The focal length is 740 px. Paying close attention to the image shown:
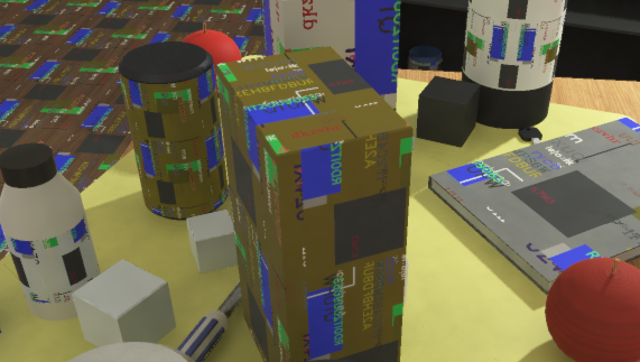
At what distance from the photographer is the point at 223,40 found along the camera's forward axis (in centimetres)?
73.8

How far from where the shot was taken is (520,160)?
62.4 cm

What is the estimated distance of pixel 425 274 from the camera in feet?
1.72

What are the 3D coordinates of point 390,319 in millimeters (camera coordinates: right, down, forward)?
(38, 75, 394)

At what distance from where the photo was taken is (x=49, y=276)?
0.47m

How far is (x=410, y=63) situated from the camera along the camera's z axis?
1868 millimetres

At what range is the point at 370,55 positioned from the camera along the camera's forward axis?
445mm

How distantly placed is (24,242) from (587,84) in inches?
22.81

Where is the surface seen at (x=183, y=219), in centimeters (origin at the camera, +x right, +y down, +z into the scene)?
(-10.5, 3.0, 58.1)

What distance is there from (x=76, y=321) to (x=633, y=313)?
34.7 cm

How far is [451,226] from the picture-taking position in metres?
0.57

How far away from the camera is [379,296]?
38.1cm

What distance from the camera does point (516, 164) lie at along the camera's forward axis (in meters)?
0.62

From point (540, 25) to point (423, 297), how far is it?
28.4 cm

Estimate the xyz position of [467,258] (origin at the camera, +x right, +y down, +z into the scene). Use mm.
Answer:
(109, 57, 536)
